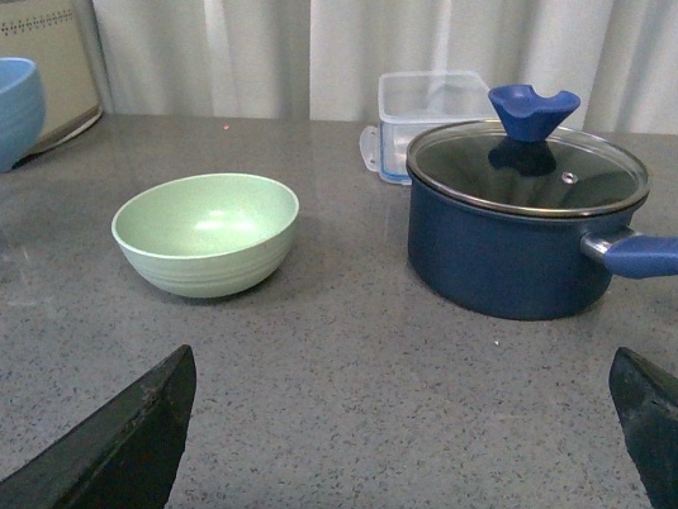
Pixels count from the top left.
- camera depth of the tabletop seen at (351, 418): 11 inches
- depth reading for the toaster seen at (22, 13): 22 inches
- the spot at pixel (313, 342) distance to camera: 13 inches
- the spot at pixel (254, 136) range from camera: 26 inches
